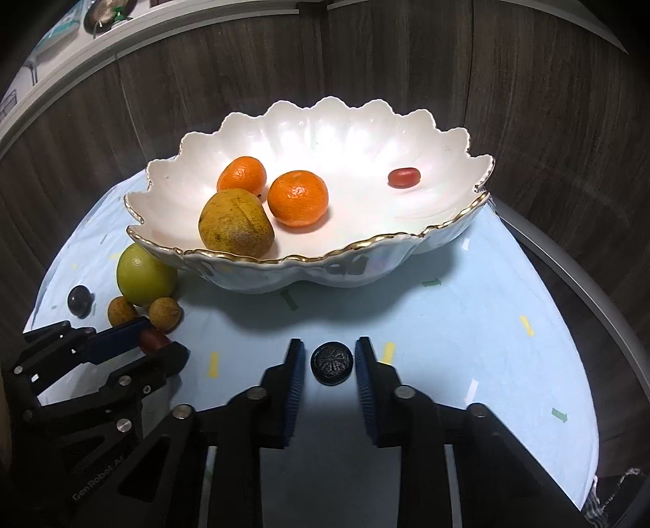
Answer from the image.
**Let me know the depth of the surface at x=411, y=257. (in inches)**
I'd say 6.5 inches.

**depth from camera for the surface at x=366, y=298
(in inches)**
Estimated at 5.8 inches.

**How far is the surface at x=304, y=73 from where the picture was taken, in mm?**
Depth: 442 millimetres.

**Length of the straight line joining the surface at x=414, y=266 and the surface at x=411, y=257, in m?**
About 0.008 metres, straight-line.

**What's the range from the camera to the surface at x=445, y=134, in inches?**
Depth: 7.3 inches.

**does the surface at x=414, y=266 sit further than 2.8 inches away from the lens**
Yes

